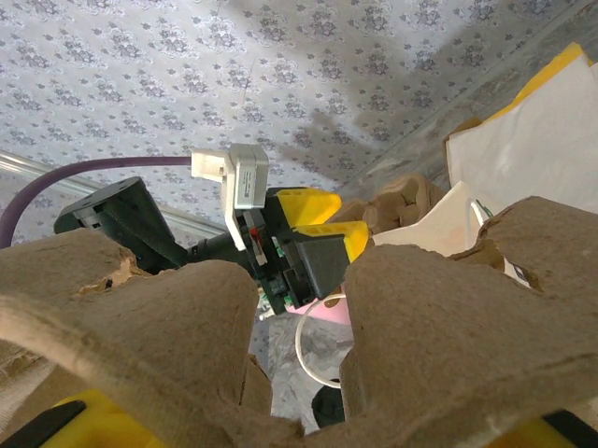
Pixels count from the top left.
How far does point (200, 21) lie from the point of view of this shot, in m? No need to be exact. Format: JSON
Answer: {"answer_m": 0.60}
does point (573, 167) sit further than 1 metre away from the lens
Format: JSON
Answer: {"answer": false}
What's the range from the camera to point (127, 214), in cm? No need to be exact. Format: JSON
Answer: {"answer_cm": 27}
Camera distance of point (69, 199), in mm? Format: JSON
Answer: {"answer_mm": 894}
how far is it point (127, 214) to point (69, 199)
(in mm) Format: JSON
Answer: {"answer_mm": 771}
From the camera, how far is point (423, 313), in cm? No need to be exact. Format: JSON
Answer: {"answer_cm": 7}
